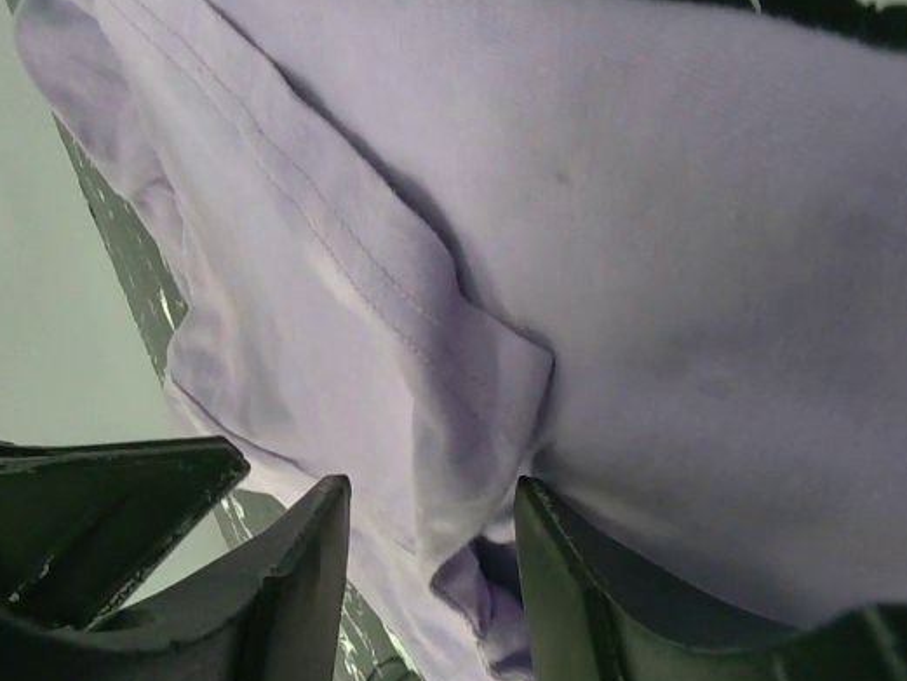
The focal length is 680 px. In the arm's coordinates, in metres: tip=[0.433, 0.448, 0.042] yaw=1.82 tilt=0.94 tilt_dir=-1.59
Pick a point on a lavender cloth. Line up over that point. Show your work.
Lavender cloth: pixel (415, 192)
Spot straight below the gripper: (430, 493)
Gap right in the picture ≈ -0.028 m
Gap up in the picture ≈ 0.055 m
Picture right, in the arm's axes = (cos(yaw), sin(yaw)) = (cos(1.82), sin(1.82)) = (-0.247, 0.969)
Picture up, in the arm's axes = (-sin(yaw), cos(yaw)) = (-0.969, -0.247)
Move = gap right × picture right + gap up × picture up = -0.028 × (-0.247, 0.969) + 0.055 × (-0.969, -0.247) = (-0.046, -0.041) m
Goal = tip + move = (0.433, 0.448) + (-0.046, -0.041) = (0.387, 0.407) m
Length of the move = √((-0.046)² + (-0.041)²) = 0.062 m
Already lined up (within 0.02 m)? 0.062 ≥ 0.02, so no
